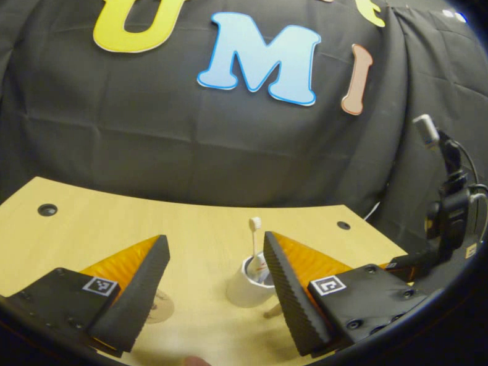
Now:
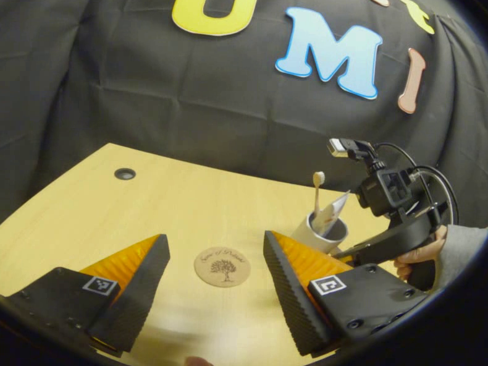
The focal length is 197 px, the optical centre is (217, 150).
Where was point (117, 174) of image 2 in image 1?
[41, 210]
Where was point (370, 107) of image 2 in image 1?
[308, 114]
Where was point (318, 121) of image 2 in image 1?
[248, 137]
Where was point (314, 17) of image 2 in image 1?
[242, 21]
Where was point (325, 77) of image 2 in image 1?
[253, 87]
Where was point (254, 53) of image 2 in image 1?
[176, 68]
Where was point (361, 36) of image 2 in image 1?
[295, 36]
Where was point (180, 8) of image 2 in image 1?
[102, 25]
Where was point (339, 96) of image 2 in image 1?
[271, 106]
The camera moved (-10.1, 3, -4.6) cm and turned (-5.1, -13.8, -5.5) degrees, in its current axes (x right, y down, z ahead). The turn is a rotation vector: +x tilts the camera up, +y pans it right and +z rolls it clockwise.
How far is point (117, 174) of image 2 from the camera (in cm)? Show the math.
Same point in image 1: (41, 210)
Lens distortion: too large to triangulate
Depth ≈ 49.1 cm
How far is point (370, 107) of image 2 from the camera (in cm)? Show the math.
Same point in image 1: (308, 114)
Lens distortion: too large to triangulate
Depth ≈ 58.8 cm
